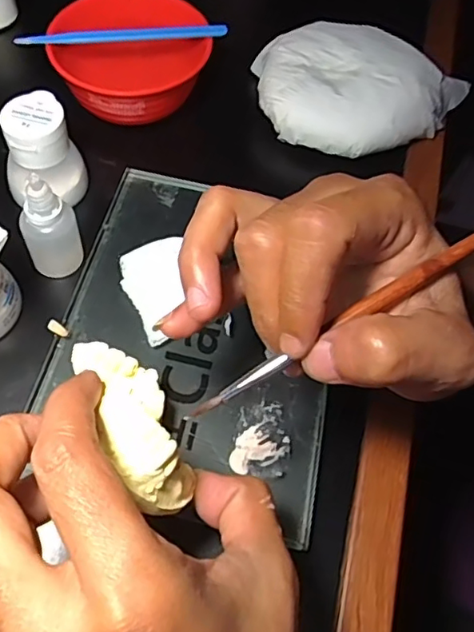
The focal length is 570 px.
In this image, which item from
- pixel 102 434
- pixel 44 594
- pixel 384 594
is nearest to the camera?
pixel 44 594

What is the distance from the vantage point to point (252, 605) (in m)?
0.183

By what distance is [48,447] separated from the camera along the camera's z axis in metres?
0.162

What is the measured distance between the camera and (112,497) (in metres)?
0.159

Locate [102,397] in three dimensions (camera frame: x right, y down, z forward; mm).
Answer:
(-48, 28, 199)

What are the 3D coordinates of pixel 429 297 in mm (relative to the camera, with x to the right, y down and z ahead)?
(69, -7, 212)

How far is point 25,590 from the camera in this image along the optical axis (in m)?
0.148

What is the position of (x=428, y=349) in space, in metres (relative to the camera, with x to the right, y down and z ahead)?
(0.061, 0.010, 0.189)

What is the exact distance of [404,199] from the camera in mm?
203

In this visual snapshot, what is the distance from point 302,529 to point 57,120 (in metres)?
0.254

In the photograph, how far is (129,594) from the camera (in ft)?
0.476

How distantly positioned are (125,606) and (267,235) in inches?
4.77

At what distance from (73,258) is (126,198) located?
58mm

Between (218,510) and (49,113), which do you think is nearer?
(218,510)

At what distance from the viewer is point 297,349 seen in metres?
0.200

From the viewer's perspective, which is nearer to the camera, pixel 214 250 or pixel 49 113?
pixel 214 250

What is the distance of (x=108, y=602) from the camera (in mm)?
144

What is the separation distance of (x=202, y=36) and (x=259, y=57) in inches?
2.49

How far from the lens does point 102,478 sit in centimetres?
16.1

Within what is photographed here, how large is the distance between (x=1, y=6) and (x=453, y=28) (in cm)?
96.5

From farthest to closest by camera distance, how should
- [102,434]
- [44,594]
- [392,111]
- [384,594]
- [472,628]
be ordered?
1. [472,628]
2. [392,111]
3. [384,594]
4. [102,434]
5. [44,594]

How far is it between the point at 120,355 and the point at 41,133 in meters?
0.136

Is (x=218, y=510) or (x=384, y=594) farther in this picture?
(x=384, y=594)
